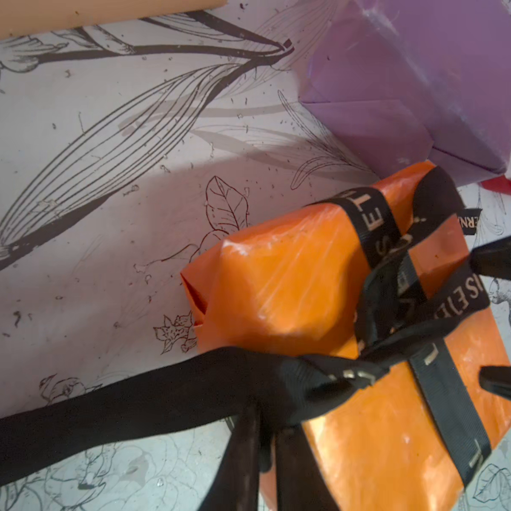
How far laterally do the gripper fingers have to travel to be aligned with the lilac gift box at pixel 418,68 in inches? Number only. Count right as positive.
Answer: 3.4
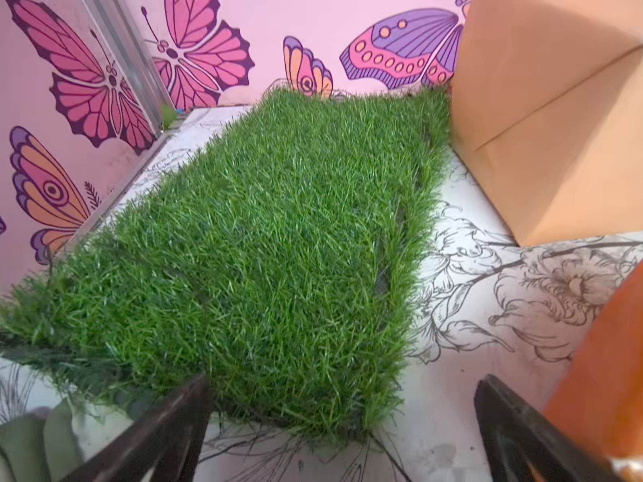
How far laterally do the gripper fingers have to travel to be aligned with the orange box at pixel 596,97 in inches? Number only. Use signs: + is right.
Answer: 5.0
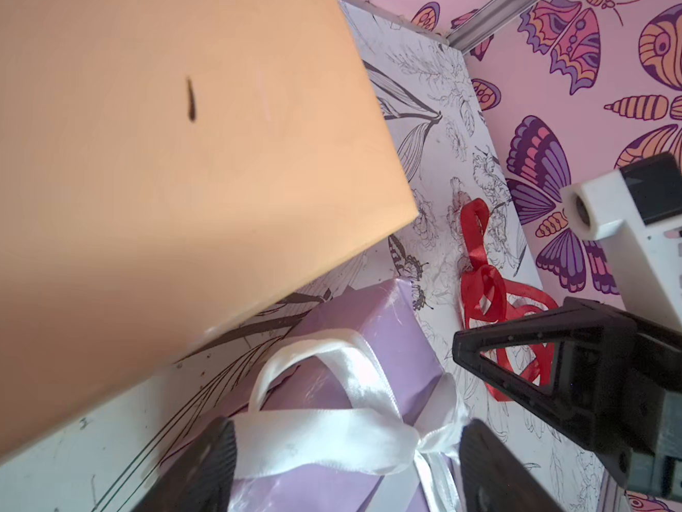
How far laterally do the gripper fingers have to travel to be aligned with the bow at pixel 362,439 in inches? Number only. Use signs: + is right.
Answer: 0.2
